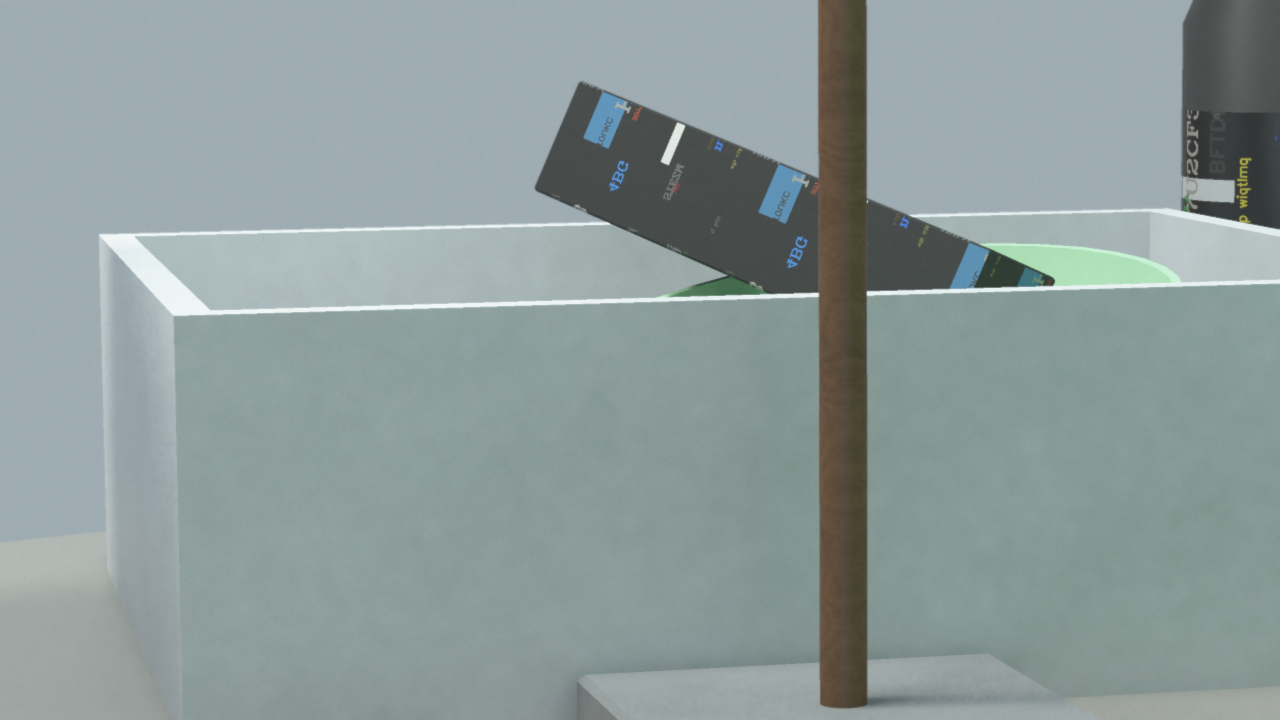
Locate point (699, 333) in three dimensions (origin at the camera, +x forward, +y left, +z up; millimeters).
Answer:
(1029, -17, 7)

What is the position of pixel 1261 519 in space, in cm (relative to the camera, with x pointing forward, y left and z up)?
(107.1, -18.3, -4.7)

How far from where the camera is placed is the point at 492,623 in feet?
3.363

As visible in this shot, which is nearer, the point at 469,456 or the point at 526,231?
the point at 469,456

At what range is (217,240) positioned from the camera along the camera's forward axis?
1286 millimetres

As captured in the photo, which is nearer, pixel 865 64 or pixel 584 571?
pixel 865 64

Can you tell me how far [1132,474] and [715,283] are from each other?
0.225 m

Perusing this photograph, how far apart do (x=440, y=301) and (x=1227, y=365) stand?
344mm

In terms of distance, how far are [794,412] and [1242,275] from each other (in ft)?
0.951

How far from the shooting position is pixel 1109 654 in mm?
1066

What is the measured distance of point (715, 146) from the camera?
3.999 ft

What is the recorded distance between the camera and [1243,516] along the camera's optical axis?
1.070 meters

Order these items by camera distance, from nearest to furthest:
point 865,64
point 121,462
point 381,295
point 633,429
point 865,64 < point 633,429 < point 121,462 < point 381,295

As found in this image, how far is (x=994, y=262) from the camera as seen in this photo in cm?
115.5

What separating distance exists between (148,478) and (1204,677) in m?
0.322

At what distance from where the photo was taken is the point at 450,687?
3.361ft

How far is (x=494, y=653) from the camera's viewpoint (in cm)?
102.6
